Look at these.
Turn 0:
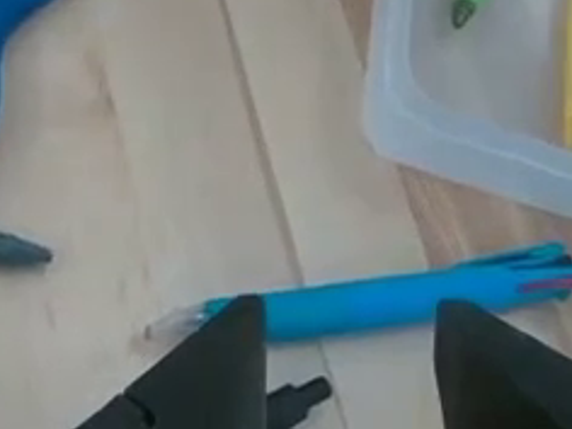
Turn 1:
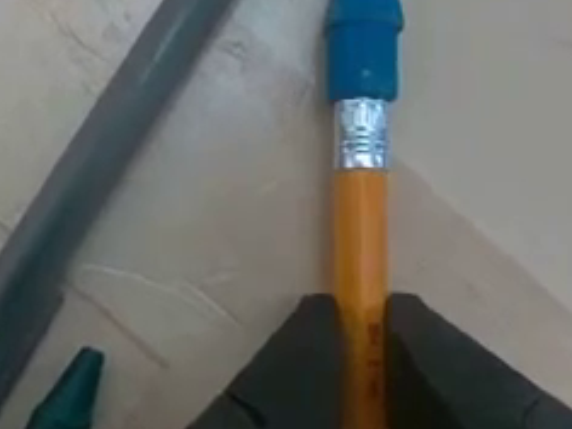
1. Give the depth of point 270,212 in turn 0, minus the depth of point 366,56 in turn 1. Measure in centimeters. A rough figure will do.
12 cm
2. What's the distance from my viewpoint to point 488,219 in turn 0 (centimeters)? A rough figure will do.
about 26 cm
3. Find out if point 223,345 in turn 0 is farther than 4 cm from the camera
yep
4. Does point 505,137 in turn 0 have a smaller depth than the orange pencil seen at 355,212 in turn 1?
nope
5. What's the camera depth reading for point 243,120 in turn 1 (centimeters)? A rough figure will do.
about 11 cm
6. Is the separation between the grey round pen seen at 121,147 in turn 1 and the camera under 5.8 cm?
nope
